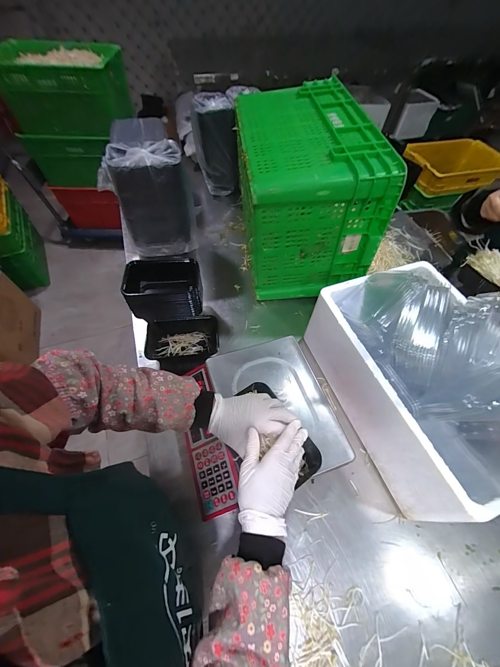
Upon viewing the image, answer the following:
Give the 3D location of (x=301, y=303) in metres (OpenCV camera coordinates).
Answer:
(0.161, -0.092, 0.854)

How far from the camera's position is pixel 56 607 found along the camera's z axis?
20.1 centimetres

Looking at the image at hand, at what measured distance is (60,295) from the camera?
5.954 ft

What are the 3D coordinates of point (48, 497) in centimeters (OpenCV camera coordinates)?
(-17.7, 14.4, 24.1)

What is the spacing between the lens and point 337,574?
1.664 feet

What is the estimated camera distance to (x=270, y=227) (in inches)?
25.62

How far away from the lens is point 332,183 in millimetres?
572

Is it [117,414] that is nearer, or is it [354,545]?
[117,414]

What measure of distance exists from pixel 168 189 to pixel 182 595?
814mm

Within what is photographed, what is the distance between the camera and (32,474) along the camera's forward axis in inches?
9.48

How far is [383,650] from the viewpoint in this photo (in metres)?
0.459

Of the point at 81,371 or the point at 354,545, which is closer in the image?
the point at 81,371

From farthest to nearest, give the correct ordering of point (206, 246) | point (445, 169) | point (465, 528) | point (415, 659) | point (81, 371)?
point (445, 169), point (206, 246), point (465, 528), point (415, 659), point (81, 371)

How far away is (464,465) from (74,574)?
1.792ft

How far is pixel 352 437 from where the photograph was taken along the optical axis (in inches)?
25.64

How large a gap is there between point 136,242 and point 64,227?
150.6 centimetres

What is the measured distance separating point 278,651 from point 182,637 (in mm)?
101

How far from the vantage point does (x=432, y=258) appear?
3.320 ft

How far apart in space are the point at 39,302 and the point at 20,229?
447 millimetres

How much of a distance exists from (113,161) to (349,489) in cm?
93.8

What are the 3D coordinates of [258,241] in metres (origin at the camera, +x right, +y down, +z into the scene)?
(0.021, -0.230, 0.689)

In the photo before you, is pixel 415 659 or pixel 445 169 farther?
pixel 445 169

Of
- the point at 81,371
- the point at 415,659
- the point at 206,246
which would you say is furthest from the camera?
the point at 206,246
